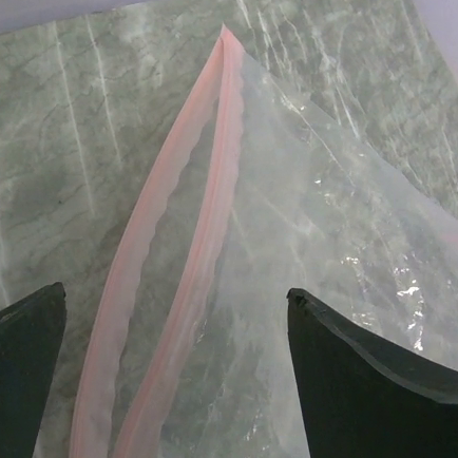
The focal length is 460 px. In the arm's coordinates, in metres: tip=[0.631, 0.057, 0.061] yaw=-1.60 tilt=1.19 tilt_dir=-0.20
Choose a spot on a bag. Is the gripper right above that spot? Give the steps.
Bag: pixel (277, 210)
Spot straight below the gripper: (133, 313)
Offset right in the picture ≈ 0.076 m
Offset up in the picture ≈ 0.057 m
Picture right, in the arm's axes = (cos(yaw), sin(yaw)) = (cos(-1.60), sin(-1.60)) = (-0.029, -1.000)
Picture up, in the arm's axes = (-sin(yaw), cos(yaw)) = (1.000, -0.029)
Move = offset right × picture right + offset up × picture up = 0.076 × (-0.029, -1.000) + 0.057 × (1.000, -0.029) = (0.055, -0.078) m
Goal = tip + move = (0.631, 0.057) + (0.055, -0.078) = (0.686, -0.021) m
Length of the move = √(0.055² + (-0.078)²) = 0.095 m
Lined up (within 0.02 m)? 0.095 ≥ 0.02, so no
